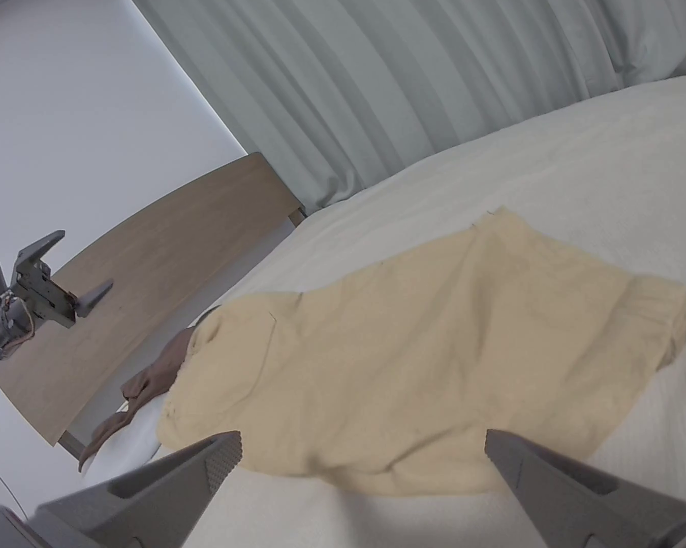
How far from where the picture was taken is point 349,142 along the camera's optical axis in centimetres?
114.0

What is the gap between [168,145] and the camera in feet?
3.551

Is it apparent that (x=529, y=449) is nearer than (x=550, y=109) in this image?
Yes

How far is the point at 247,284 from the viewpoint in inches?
32.65

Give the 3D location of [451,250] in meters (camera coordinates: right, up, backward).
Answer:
(0.105, 0.024, -0.244)

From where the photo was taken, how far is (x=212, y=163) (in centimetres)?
122.6

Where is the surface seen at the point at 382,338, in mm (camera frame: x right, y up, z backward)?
(27, -43, -174)

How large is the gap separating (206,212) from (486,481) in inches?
49.56

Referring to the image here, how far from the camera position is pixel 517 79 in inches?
27.22

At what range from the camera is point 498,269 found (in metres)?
0.173

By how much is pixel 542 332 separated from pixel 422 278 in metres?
0.126

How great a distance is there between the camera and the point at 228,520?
12.6 centimetres

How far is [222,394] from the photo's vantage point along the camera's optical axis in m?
0.236

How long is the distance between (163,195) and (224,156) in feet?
1.326

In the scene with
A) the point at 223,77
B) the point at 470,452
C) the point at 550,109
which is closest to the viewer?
the point at 470,452

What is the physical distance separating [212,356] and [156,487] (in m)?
0.268

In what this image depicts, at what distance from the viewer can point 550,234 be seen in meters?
0.183

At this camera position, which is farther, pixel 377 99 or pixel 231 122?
pixel 231 122

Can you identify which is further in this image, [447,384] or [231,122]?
[231,122]

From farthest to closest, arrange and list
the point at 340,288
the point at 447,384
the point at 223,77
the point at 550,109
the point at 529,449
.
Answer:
the point at 223,77
the point at 550,109
the point at 340,288
the point at 447,384
the point at 529,449

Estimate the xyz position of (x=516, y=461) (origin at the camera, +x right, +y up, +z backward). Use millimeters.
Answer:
(55, -59, -60)

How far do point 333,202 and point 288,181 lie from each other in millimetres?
259

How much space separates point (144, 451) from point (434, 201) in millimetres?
632
